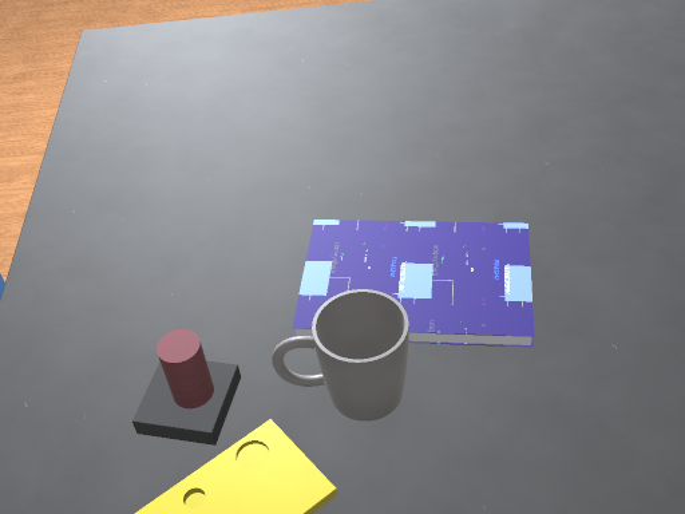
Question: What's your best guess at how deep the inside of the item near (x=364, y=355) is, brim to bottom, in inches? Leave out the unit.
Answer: 3

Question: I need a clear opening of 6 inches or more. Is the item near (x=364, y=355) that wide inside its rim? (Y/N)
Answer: N

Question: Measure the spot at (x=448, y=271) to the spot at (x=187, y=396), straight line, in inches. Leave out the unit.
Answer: 11

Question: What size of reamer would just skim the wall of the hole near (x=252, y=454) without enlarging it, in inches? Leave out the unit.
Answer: 1

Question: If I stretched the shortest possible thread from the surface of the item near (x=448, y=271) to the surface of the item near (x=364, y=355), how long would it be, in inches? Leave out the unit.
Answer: 1

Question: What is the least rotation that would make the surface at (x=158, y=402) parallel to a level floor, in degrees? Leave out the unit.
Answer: 0

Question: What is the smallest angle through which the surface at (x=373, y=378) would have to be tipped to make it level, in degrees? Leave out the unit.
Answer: 87

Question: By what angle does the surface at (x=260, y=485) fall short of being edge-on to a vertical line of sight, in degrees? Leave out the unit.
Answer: 90

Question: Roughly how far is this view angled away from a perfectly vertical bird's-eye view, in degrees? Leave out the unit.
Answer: 46

